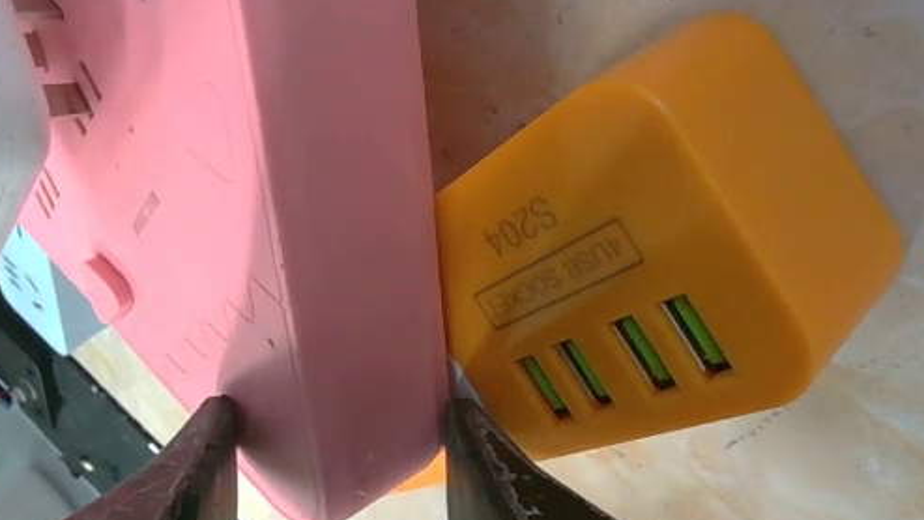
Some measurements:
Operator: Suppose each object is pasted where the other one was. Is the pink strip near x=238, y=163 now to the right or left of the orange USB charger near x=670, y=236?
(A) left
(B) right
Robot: B
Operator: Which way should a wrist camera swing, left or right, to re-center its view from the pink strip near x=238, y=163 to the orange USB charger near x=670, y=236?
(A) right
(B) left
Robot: A
